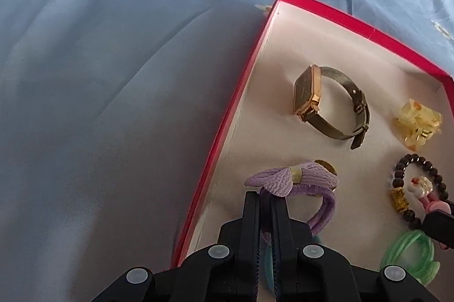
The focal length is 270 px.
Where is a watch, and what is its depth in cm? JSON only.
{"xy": [307, 86], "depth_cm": 16.8}
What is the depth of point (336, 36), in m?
0.238
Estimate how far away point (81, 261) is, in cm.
8.8
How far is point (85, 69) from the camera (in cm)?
16.0
